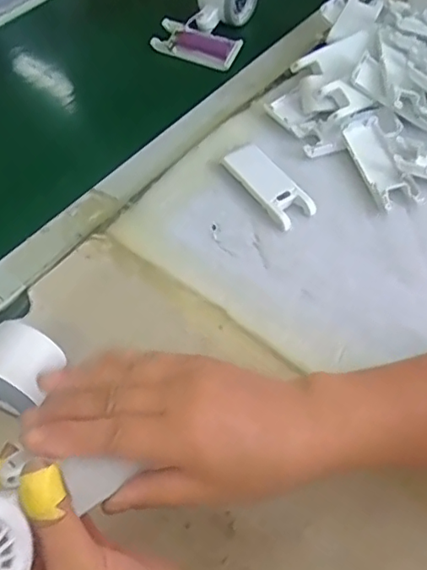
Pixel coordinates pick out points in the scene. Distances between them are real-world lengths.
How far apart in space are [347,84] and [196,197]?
193 millimetres

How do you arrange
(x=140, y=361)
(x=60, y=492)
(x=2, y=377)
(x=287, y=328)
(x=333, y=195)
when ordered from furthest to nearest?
1. (x=333, y=195)
2. (x=287, y=328)
3. (x=2, y=377)
4. (x=140, y=361)
5. (x=60, y=492)

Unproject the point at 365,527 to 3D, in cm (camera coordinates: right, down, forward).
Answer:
(10.1, 16.0, 38.1)

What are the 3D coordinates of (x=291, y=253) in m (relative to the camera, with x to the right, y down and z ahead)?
(0.068, -0.027, 0.500)

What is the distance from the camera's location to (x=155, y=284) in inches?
19.15

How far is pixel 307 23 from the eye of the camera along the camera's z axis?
63.6 centimetres

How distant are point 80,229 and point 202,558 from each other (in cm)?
29.4

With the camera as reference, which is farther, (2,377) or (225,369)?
(2,377)

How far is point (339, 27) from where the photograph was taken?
24.18 inches

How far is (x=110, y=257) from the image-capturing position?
505 millimetres

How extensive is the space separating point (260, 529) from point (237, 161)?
0.316 m

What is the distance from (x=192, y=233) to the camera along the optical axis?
0.517 meters

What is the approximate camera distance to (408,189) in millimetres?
526

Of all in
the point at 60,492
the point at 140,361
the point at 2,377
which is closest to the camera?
the point at 60,492

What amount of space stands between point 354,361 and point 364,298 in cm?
5.9

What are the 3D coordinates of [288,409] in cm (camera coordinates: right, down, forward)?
(4.0, 6.6, 30.6)

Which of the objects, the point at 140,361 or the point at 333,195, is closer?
the point at 140,361

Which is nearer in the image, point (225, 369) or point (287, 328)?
point (225, 369)

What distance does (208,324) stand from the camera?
46.5 centimetres

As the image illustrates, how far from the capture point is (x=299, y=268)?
19.26 inches

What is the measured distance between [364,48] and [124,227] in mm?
310

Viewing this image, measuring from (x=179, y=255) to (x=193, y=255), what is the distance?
0.50 inches

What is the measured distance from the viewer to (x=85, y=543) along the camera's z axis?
268 mm
